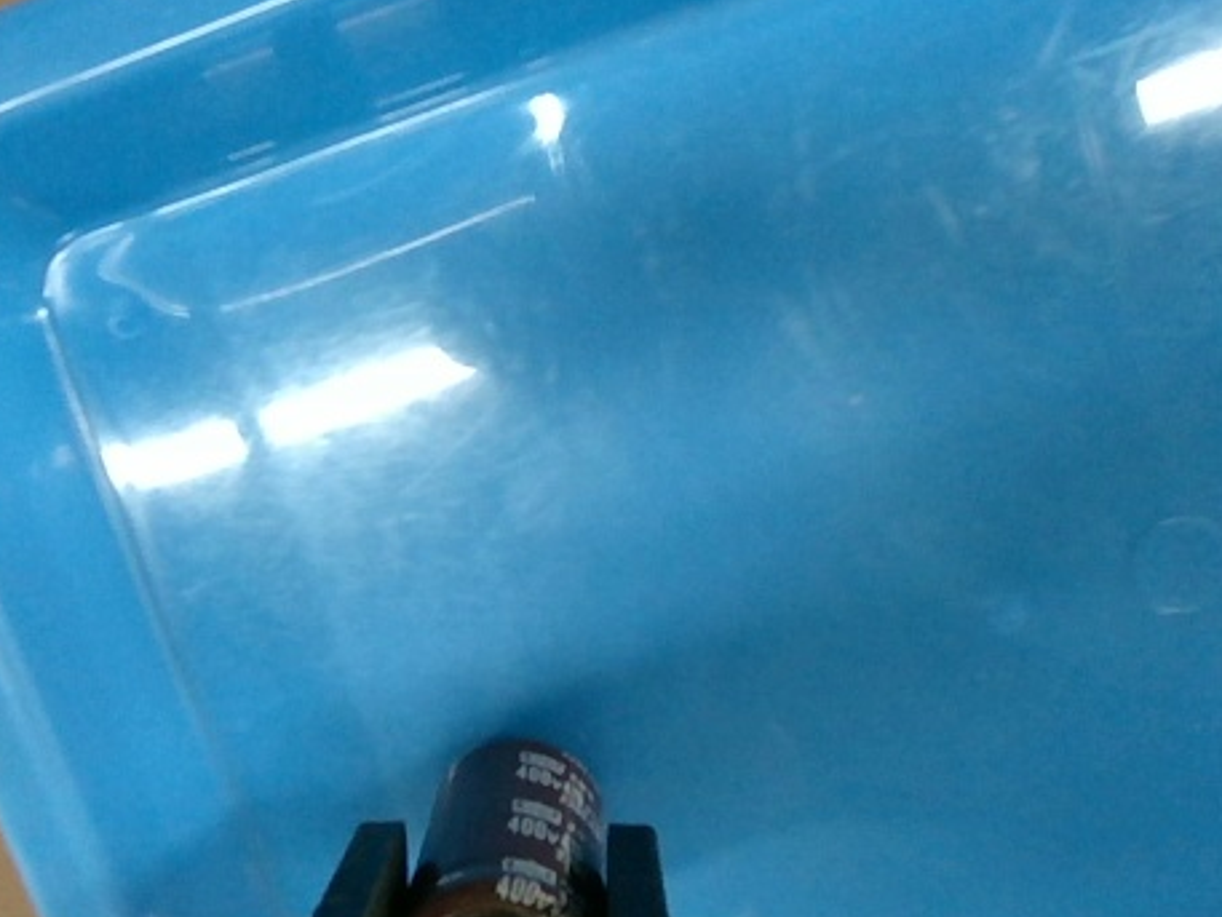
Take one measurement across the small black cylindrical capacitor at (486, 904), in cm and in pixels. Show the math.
Physical size ≈ 2.6 cm
Edge pixels: (410, 904), (602, 904)
Size in pixels = 602 − 410 = 192 px
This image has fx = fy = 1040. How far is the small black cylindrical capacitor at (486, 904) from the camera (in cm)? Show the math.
Depth = focal length × physical size ÷ size in pixels = 1040 × 2.6 ÷ 192 = 14.1 cm
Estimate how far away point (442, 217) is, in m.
0.170
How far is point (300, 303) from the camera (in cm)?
17.4
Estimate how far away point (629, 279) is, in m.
0.170
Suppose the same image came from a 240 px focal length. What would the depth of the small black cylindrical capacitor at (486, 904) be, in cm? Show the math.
Depth = focal length × physical size ÷ size in pixels = 240 × 2.6 ÷ 192 = 3.2 cm
